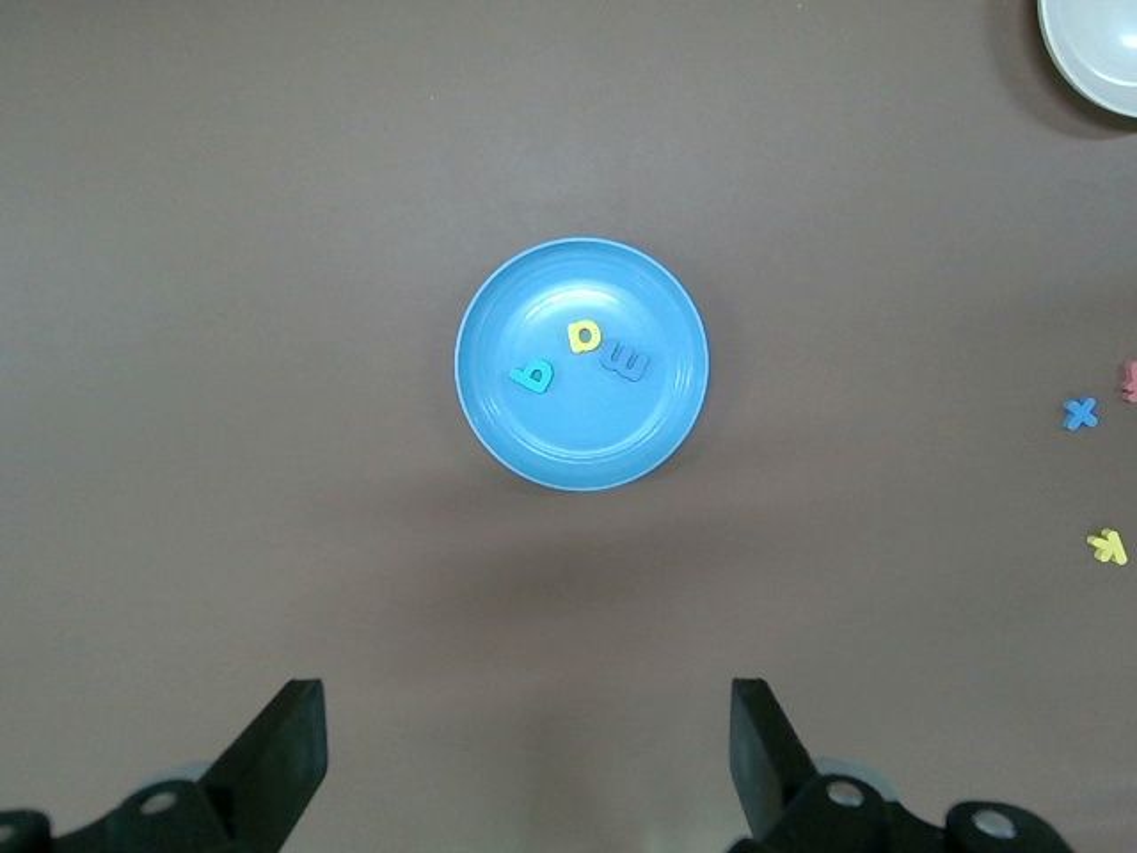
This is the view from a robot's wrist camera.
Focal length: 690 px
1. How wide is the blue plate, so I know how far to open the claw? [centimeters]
19.8 centimeters
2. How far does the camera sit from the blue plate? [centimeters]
56.4 centimeters
